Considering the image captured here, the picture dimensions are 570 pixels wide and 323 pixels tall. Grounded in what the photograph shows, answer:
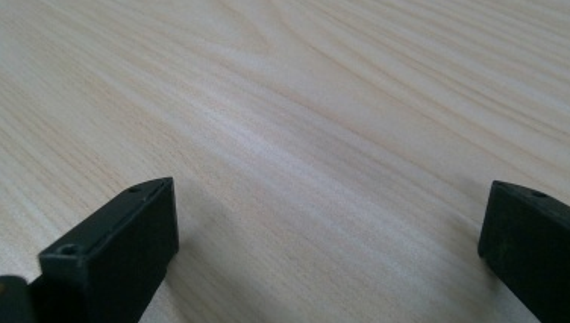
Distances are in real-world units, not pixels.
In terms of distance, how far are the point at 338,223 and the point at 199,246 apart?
1.68 inches

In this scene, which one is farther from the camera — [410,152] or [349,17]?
[349,17]

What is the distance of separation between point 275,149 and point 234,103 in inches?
1.00

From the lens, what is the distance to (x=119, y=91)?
5.05 inches

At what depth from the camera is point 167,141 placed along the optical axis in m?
0.117

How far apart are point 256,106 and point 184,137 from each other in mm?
28

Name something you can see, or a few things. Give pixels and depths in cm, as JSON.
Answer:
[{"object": "wooden table", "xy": [316, 99], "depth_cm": 12.4}]

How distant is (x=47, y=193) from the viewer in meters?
0.109

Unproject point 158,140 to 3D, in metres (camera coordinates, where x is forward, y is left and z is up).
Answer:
(0.117, 0.044, 0.007)

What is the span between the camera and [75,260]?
0.170 feet

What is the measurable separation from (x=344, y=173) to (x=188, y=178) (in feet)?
0.169

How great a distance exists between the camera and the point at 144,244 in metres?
0.069

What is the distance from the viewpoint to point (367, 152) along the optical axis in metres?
0.113

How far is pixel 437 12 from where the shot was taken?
14.6cm

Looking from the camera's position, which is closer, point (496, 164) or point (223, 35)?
point (496, 164)

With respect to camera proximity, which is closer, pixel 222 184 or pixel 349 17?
pixel 222 184

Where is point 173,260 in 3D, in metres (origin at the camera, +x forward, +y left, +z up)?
(0.097, 0.033, -0.029)

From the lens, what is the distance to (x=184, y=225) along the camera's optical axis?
10.2cm
